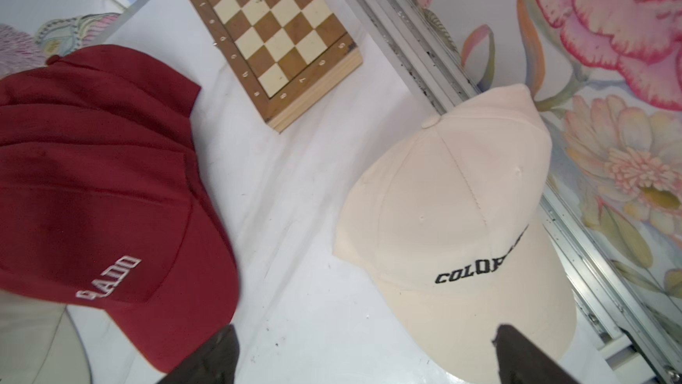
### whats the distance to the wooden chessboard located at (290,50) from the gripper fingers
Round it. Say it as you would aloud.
Twenty-seven centimetres

